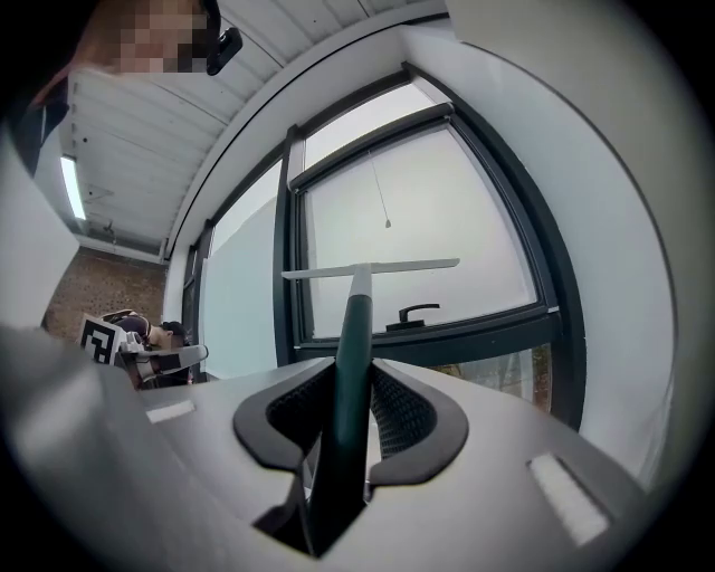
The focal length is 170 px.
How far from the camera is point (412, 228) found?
0.556 meters

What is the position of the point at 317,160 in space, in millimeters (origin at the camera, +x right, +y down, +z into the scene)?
(-248, -730, 888)

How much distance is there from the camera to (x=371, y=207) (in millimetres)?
646

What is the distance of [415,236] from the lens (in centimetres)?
54.8

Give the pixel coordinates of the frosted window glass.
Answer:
[425, 222]

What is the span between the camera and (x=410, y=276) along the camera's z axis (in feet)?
1.756

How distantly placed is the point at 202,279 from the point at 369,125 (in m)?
2.126

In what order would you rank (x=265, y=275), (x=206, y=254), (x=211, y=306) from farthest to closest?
1. (x=206, y=254)
2. (x=211, y=306)
3. (x=265, y=275)

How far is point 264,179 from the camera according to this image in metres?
1.219

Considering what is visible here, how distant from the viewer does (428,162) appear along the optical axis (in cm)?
56.0

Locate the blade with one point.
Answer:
[369, 268]

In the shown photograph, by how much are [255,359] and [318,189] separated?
3.358 feet

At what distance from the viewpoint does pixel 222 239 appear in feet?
4.772

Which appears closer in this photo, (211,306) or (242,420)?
(242,420)

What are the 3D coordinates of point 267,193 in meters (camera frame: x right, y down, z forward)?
(-0.690, -0.659, 1.114)

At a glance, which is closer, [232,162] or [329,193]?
[329,193]

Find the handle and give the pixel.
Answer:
[350, 345]

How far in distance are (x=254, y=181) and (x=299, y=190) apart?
98.5cm

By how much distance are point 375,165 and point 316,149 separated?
0.555 meters

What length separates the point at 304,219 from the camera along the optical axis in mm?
782
